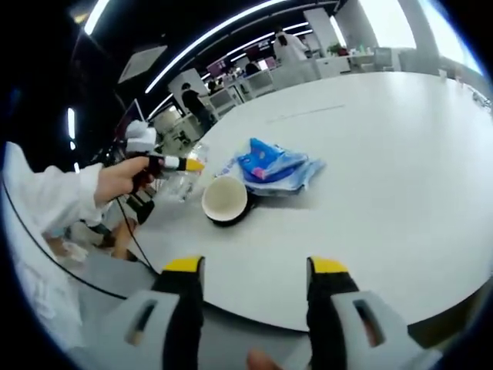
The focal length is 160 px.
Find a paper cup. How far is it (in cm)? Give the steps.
Location: (224, 199)
Endpoints: (208, 218), (243, 183)
Size in the image = sqrt((243 - 208)^2 + (218 - 183)^2) = 49 px
True size ≈ 8.0 cm
Distance = focal length * true size / size in the image = 160 * 8.0 / 49 = 26.1 cm
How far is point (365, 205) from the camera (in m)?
0.188
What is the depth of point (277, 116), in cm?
58.2
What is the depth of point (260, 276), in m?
0.191
